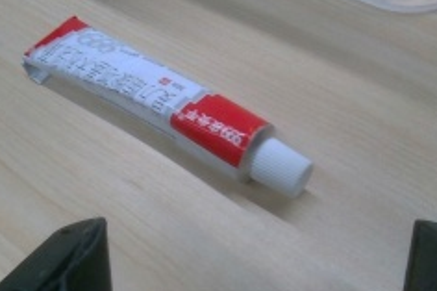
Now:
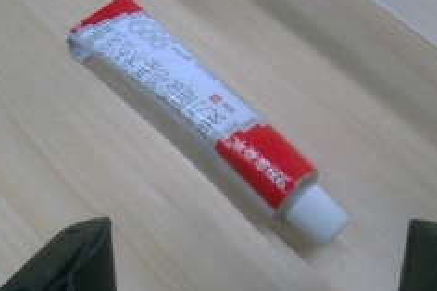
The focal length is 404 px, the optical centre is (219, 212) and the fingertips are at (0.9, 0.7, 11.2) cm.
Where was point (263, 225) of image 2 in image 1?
[234, 192]
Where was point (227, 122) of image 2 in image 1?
[177, 98]
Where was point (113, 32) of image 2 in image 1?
[64, 47]
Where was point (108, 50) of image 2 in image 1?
[60, 63]
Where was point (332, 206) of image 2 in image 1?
[291, 153]
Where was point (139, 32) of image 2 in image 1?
[88, 43]
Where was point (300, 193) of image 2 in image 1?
[258, 147]
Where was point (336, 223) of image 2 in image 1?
[299, 168]
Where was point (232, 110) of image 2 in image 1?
[181, 88]
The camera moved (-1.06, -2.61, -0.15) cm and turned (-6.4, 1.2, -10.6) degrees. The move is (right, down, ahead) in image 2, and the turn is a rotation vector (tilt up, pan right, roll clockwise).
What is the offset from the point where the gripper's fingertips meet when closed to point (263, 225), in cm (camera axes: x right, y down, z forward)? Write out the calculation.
Match in image 1: (234, 192)
Lens distortion: small
Without the rotation = (234, 192) rotated by (6.4, -1.2, 10.6) degrees = (233, 149)
Parallax in y = 149 - 225 = -76 px
Pixels from centre = 149 - 212 = -63 px
Depth = (focal length * move down - pixels from centre * move ahead) / parallax = (404 * (-2.61) - (-63) * (-0.15)) / (-76) = (-1054.44 - 9.45) / (-76) = -1063.89 / (-76) = 14.0 cm
Right of the camera = (x - centre x) * depth / focal length = (263 - 219) * 14.0 / 404 = 1.5 cm
Down from the camera = (y - centre y) * depth / focal length = (225 - 212) * 14.0 / 404 = 0.5 cm
Offset = (right, down, depth) - fingertips = (1.5, 0.5, 14.0) - (0.9, 0.7, 11.2) = (0.6, -0.2, 2.8) cm
Would the fingertips close on that exact spot? no
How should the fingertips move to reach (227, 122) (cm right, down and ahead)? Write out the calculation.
Match in image 1: (177, 98)
Lens distortion: small
Without the rotation = (177, 98) rotated by (6.4, -1.2, 10.6) degrees = (194, 41)
Parallax in y = 41 - 122 = -81 px
Pixels from centre = 41 - 212 = -171 px
Depth = (focal length * move down - pixels from centre * move ahead) / parallax = (404 * (-2.61) - (-171) * (-0.15)) / (-81) = (-1054.44 - 25.65) / (-81) = -1080.09 / (-81) = 13.3 cm
Right of the camera = (x - centre x) * depth / focal length = (227 - 219) * 13.3 / 404 = 0.3 cm
Down from the camera = (y - centre y) * depth / focal length = (122 - 212) * 13.3 / 404 = -3.0 cm
Offset = (right, down, depth) - fingertips = (0.3, -3.0, 13.3) - (0.9, 0.7, 11.2) = (-0.6, -3.7, 2.1) cm
Would the fingertips close on that exact spot? no
